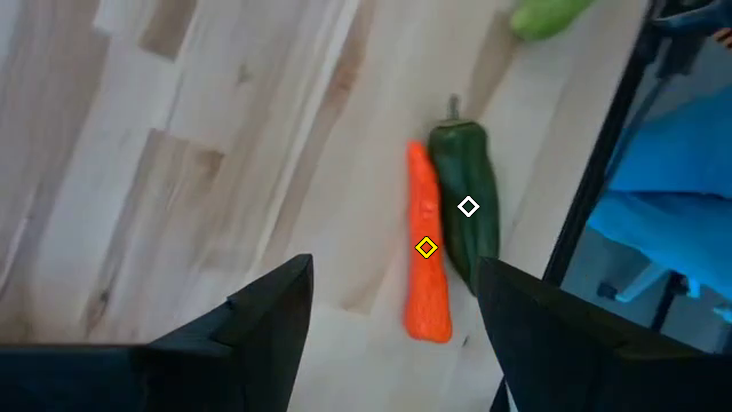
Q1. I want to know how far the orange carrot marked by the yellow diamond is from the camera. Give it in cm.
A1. approximately 25.9 centimetres

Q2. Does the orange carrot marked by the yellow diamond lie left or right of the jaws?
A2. right

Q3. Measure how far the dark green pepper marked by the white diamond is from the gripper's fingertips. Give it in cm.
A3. approximately 15.8 centimetres

